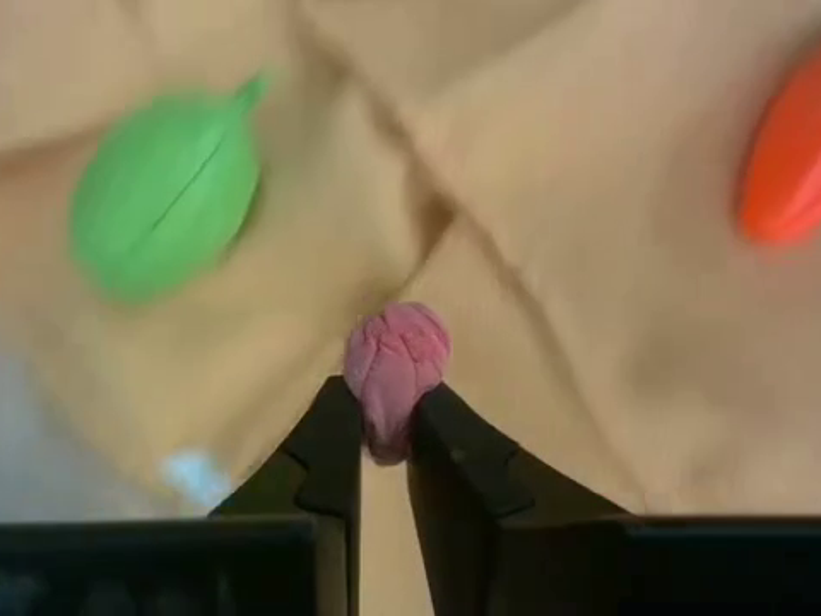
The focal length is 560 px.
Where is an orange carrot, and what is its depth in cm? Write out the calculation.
Position in the image: (818, 132)
Edge pixels: (815, 53), (815, 228)
Size in the image = 228 - 53 = 175 px
Physical size ≈ 5.7 cm
Depth = focal length · physical size / size in the image = 560 · 5.7 / 175 = 18.2 cm
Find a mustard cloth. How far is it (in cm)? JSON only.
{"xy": [601, 308], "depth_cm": 18.6}
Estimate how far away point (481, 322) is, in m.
0.182
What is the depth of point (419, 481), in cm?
9.0
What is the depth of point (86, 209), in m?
0.162
